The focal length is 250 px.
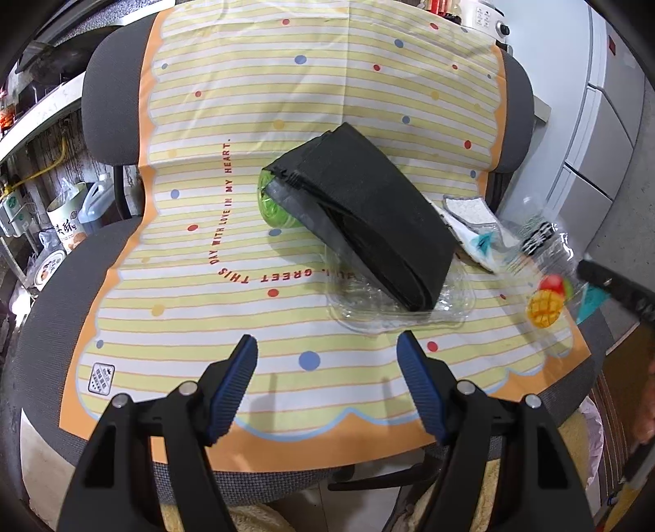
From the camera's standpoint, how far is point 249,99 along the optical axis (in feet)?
0.837

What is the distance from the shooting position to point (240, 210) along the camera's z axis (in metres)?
0.323

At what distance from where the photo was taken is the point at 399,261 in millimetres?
158

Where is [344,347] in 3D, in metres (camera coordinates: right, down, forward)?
(0.013, 0.052, 0.180)

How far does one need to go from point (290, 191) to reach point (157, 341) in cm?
16.4

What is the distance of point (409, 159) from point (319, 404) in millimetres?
350

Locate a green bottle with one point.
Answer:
(274, 209)

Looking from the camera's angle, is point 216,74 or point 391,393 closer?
point 391,393

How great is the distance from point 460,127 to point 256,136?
307mm

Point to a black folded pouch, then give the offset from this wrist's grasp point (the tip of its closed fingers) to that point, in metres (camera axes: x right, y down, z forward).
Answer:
[368, 213], offset (0.026, -0.073, 0.020)

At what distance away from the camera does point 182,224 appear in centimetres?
29.9

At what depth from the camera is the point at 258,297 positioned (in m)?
0.211

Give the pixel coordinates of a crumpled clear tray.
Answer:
(398, 310)

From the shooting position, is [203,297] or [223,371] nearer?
[223,371]

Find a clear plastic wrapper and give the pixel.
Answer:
(546,266)

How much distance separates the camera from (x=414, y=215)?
188mm

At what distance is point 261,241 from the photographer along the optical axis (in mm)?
270

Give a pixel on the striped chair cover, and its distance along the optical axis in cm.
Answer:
(245, 262), 24.4 cm

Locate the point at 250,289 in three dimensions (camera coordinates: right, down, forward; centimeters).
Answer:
(-6.8, 1.2, 21.8)

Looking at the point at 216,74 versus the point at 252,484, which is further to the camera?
the point at 216,74

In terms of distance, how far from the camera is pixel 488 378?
16.2 centimetres

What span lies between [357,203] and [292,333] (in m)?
0.105
